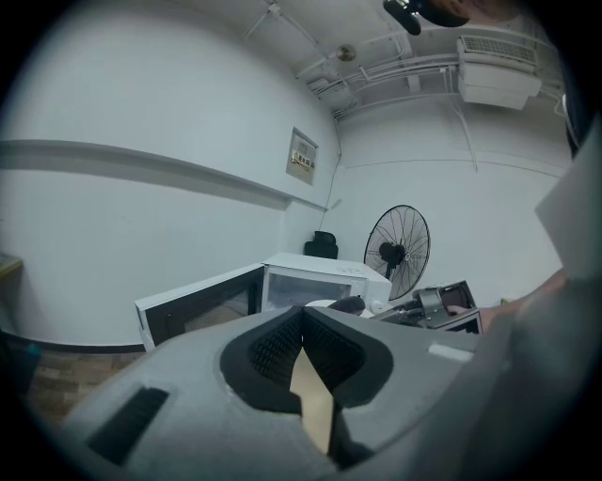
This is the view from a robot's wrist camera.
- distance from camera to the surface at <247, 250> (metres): 1.31
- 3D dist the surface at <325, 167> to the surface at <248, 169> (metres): 1.15
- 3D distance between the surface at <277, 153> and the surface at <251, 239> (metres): 0.85
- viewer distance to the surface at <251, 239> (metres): 1.33
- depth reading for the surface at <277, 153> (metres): 1.22
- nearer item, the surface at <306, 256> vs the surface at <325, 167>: surface at <306, 256>
